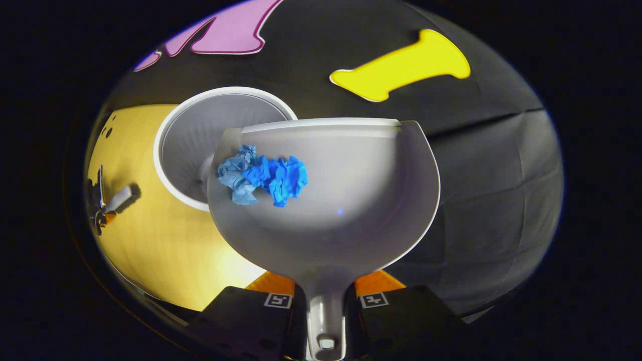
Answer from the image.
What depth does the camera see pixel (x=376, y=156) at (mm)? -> 145 mm
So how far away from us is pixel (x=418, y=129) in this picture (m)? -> 0.134 m
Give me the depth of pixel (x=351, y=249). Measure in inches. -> 4.8 in
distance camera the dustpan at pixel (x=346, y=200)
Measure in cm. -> 14.3 cm
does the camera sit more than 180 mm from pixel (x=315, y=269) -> no
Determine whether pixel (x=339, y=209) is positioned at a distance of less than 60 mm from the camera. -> no
